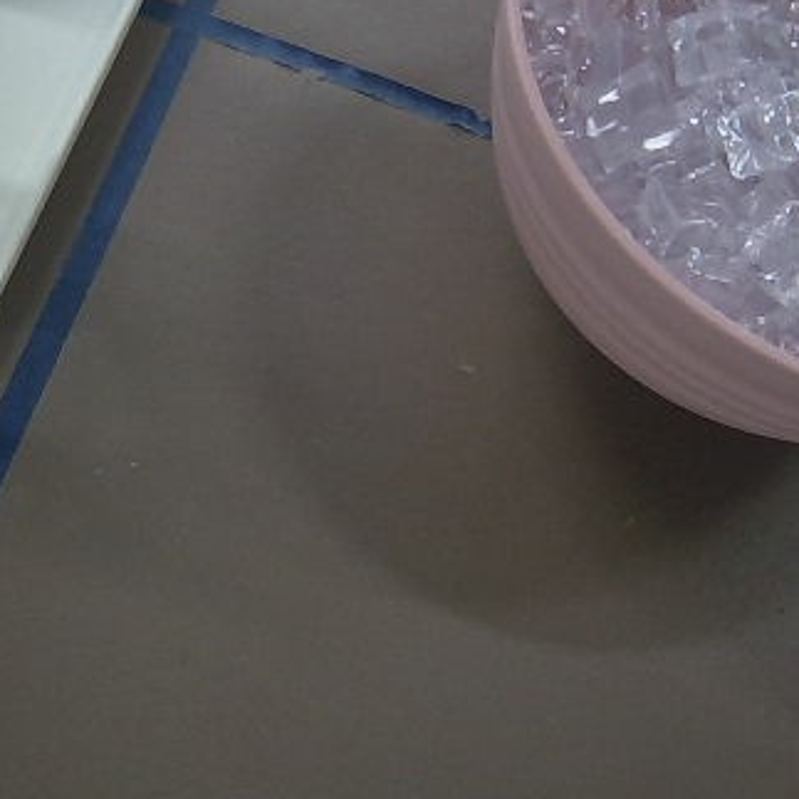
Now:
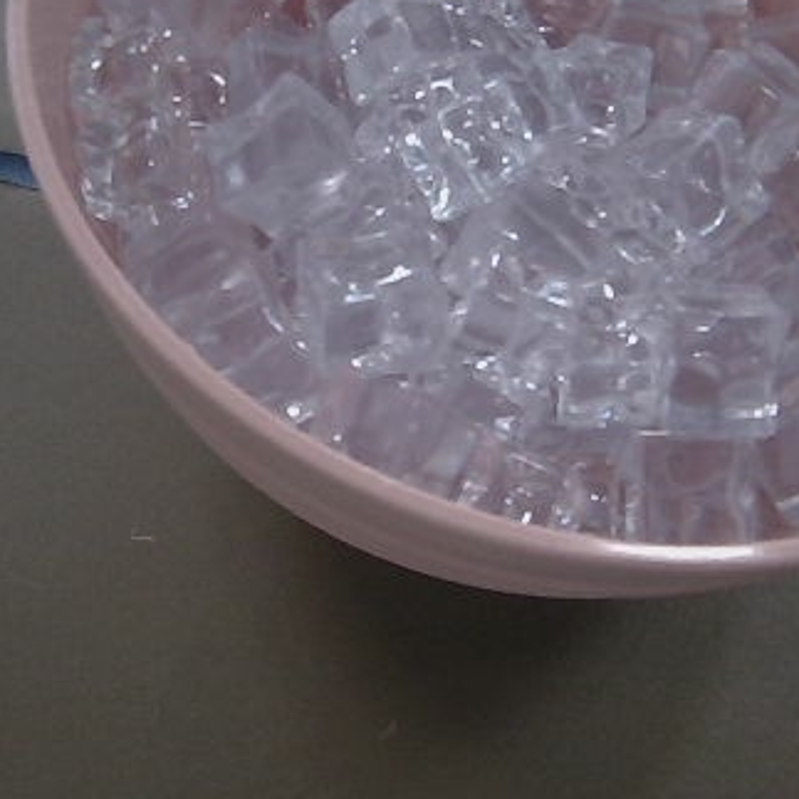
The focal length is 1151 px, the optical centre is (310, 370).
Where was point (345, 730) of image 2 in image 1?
[599, 518]
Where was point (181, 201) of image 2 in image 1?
[572, 134]
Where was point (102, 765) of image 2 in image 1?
[438, 511]
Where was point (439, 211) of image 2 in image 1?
[737, 171]
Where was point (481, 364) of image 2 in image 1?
[767, 278]
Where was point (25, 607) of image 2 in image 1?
[388, 400]
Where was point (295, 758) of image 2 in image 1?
[565, 529]
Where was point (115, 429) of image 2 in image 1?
[450, 289]
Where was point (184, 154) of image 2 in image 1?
[572, 103]
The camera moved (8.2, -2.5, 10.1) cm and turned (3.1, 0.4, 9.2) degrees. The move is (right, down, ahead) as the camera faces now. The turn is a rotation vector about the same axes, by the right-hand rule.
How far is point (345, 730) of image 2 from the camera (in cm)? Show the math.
Match in image 1: (599, 518)
Lens distortion: small
Without the rotation = (599, 518) rotated by (-3.1, -0.4, -9.2) degrees = (618, 533)
Shift in x = 618 - 345 = 273 px
Pixels from centre = 618 - 310 = 308 px
Depth = (focal length * move right - pixels from centre * move ahead) / shift = (1151 * 8.2 - 308 * 10.1) / 273 = (9438.2 - 3110.8) / 273 = 6327.4 / 273 = 23.2 cm
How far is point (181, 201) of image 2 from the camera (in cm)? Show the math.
Match in image 1: (572, 134)
Lens distortion: small
Without the rotation = (572, 134) rotated by (-3.1, -0.4, -9.2) degrees = (525, 161)
Shift in x = 525 - 181 = 344 px
Pixels from centre = 525 - 310 = 215 px
Depth = (focal length * move right - pixels from centre * move ahead) / shift = (1151 * 8.2 - 215 * 10.1) / 344 = (9438.2 - 2171.5) / 344 = 7266.7 / 344 = 21.1 cm
